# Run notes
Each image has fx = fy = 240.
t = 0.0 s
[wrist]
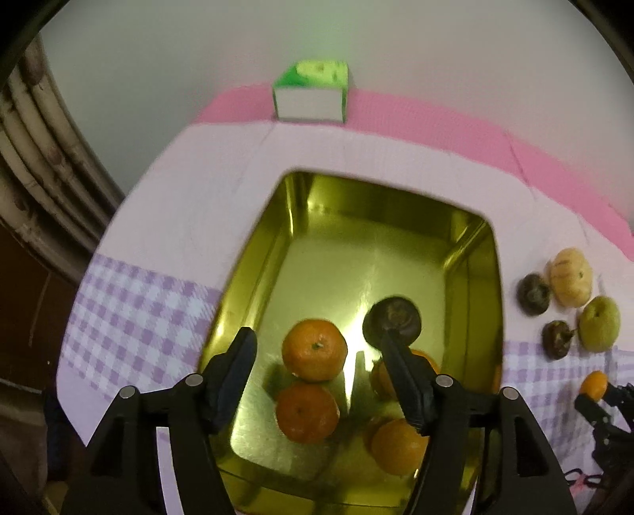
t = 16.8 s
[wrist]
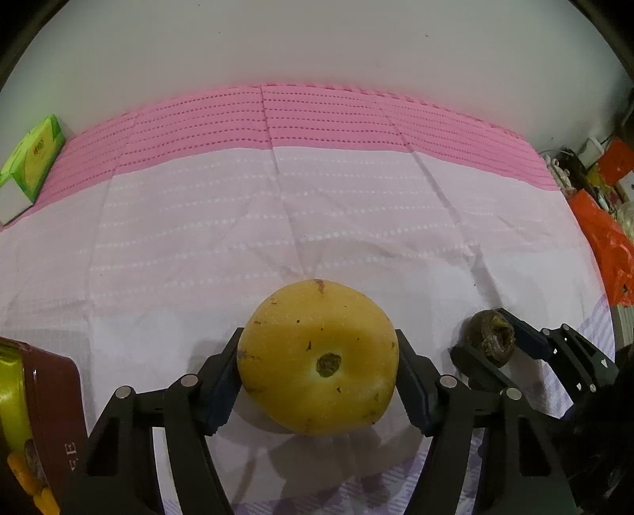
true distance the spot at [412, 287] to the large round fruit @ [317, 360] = 0.096 metres.
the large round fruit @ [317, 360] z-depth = 0.082 metres.
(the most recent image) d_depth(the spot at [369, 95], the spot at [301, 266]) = 0.125 metres.
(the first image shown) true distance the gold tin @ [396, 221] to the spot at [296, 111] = 0.216 metres.
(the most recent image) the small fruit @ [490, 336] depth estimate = 0.122 metres.
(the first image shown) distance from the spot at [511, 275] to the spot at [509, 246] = 0.038 metres.
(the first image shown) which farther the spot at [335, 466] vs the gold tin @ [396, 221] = The gold tin @ [396, 221].
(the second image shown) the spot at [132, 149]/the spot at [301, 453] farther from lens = The spot at [132, 149].
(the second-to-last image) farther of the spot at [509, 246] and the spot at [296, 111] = The spot at [296, 111].
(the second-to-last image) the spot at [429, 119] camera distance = 0.313 metres.
